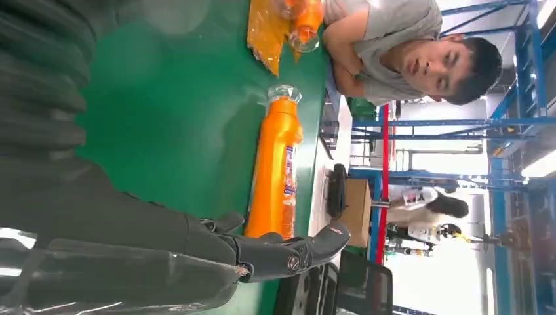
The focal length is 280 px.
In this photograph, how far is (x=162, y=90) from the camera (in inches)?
11.42

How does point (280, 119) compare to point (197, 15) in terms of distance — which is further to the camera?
point (280, 119)

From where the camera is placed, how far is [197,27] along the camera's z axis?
33.5 centimetres

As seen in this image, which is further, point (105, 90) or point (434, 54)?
point (434, 54)

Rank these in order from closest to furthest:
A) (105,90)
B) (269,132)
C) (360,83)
(105,90), (269,132), (360,83)

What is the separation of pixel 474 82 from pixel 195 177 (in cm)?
66.3

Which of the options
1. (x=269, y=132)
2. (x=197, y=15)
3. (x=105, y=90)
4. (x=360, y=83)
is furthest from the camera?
(x=360, y=83)

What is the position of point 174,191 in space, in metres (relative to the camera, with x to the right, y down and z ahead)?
(-0.114, 0.035, 0.310)

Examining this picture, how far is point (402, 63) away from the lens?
2.477ft

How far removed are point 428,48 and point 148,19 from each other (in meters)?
0.654

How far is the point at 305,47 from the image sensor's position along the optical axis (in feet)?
1.926

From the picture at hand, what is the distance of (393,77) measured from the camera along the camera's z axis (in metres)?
0.856

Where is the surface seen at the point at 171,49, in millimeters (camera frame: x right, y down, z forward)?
(-113, -117, 300)

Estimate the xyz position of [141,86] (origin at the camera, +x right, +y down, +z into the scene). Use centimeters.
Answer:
(-12.8, -6.9, 26.6)

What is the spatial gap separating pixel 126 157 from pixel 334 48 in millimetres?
758

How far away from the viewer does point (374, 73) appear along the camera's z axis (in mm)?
880

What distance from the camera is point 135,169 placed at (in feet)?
0.863

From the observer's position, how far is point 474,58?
628mm

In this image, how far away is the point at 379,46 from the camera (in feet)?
2.627

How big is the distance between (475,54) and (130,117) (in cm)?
71.0

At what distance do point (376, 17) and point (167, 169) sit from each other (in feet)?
2.317

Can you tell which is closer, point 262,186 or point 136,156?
point 136,156

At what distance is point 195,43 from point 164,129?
115 mm
